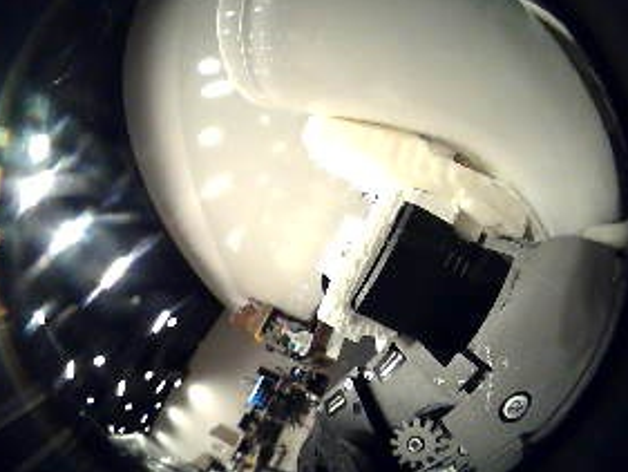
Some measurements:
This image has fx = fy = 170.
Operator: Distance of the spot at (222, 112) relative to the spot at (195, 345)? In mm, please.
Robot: 7516
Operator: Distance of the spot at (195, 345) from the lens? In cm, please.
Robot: 490
